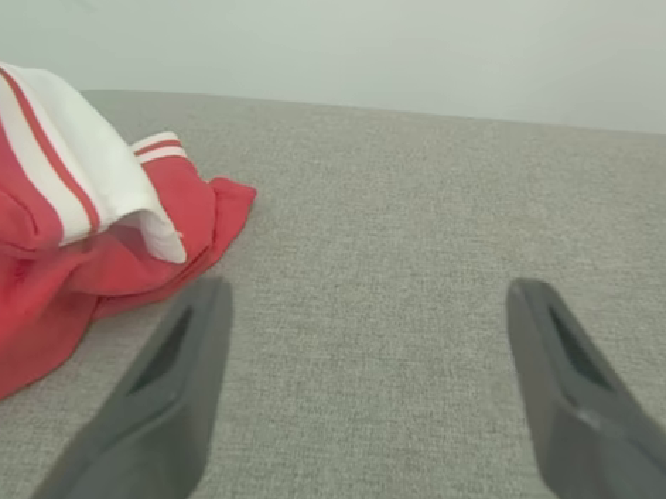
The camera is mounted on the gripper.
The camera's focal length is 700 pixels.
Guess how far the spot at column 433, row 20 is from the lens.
Looks like 22.9 in.

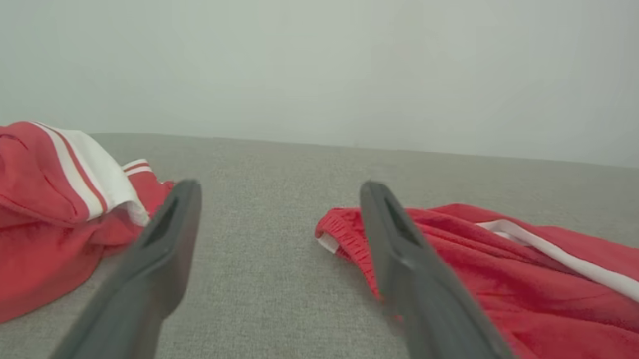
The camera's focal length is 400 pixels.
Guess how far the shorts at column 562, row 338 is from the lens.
Looks like 9.8 in.

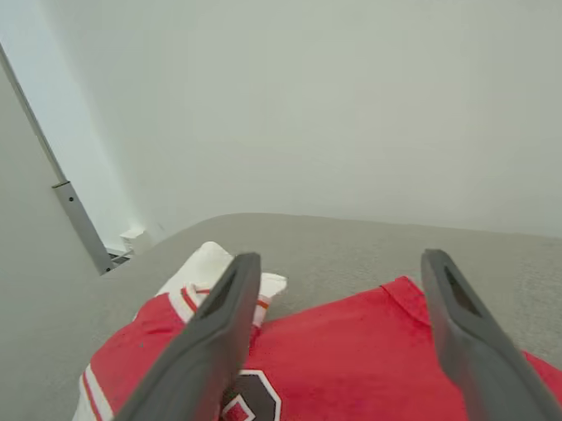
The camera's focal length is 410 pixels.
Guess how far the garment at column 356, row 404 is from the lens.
Looks like 8.5 in.

